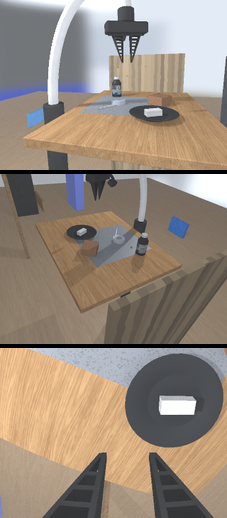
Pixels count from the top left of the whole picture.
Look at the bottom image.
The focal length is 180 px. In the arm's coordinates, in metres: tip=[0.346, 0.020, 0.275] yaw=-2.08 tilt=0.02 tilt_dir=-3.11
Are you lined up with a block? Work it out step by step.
Block: at (177, 405)
Where the gripper would land: (125, 376)
Error right in the picture ≈ 0.083 m
Error up in the picture ≈ -0.041 m
Picture right, in the arm's axes = (cos(yaw), sin(yaw)) = (cos(-2.08), sin(-2.08)) = (-0.487, -0.873)
Picture up, in the arm's axes = (-sin(yaw), cos(yaw)) = (0.873, -0.487)
Move = error right × picture right + error up × picture up = 0.083 × (-0.487, -0.873) + (-0.041) × (0.873, -0.487) = (-0.076, -0.052) m
Goal = tip + move = (0.346, 0.020) + (-0.076, -0.052) = (0.270, -0.032) m
Length of the move = √((-0.076)² + (-0.052)²) = 0.092 m
Lined up (within 0.02 m)? 0.092 ≥ 0.02, so no
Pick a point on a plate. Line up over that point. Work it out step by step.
Plate: at (177, 383)
Where the gripper would land: (125, 376)
Error right in the picture ≈ 0.088 m
Error up in the picture ≈ -0.010 m
Picture right, in the arm's axes = (cos(yaw), sin(yaw)) = (cos(-2.08), sin(-2.08)) = (-0.487, -0.873)
Picture up, in the arm's axes = (-sin(yaw), cos(yaw)) = (0.873, -0.487)
Move = error right × picture right + error up × picture up = 0.088 × (-0.487, -0.873) + (-0.010) × (0.873, -0.487) = (-0.052, -0.072) m
Goal = tip + move = (0.346, 0.020) + (-0.052, -0.072) = (0.294, -0.052) m
Length of the move = √((-0.052)² + (-0.072)²) = 0.089 m
Lined up already (within 0.02 m)? 0.089 ≥ 0.02, so no
